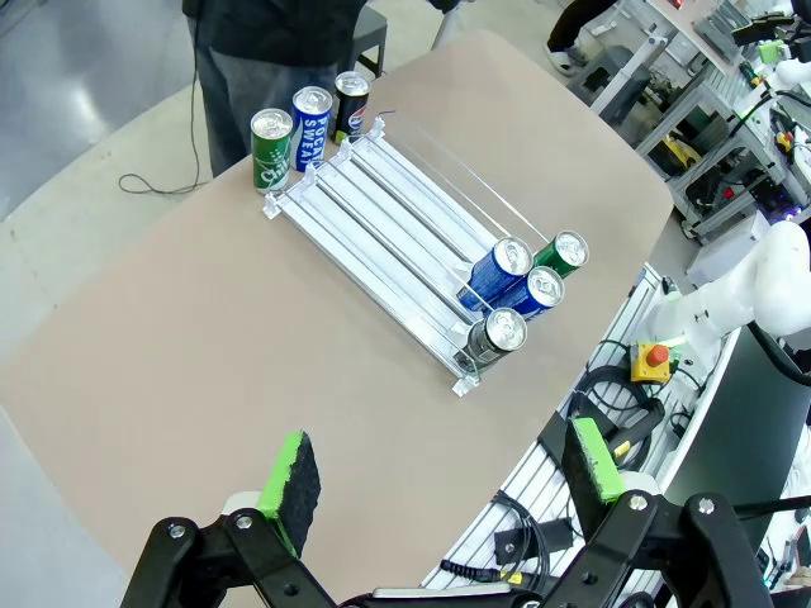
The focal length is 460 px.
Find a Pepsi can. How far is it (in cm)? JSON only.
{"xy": [508, 260], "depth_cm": 53.5}
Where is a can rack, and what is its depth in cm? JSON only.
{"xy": [407, 237], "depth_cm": 66.4}
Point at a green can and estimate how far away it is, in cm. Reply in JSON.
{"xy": [271, 126], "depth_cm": 52.5}
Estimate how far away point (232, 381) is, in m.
0.540
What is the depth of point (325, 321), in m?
0.596
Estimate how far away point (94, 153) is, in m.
1.478
